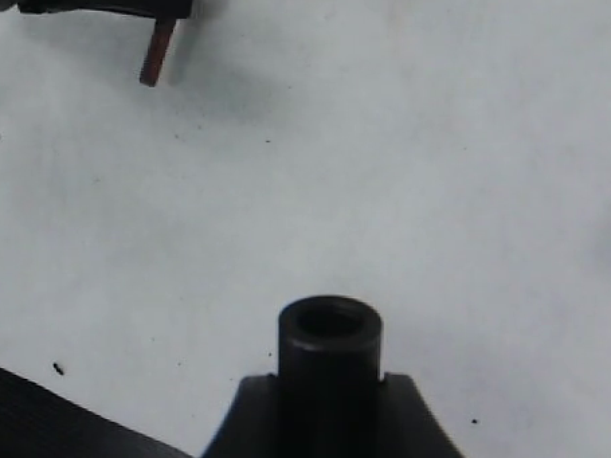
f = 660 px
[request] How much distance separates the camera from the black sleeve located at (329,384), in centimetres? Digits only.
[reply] 10.4
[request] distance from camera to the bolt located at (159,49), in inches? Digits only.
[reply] 13.0
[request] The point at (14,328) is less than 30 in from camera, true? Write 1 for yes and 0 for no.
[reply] 1
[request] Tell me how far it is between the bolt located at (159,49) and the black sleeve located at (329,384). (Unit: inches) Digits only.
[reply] 10.5
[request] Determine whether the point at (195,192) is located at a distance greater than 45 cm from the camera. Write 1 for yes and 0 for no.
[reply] 0
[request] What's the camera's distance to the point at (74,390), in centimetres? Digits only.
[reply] 35.8
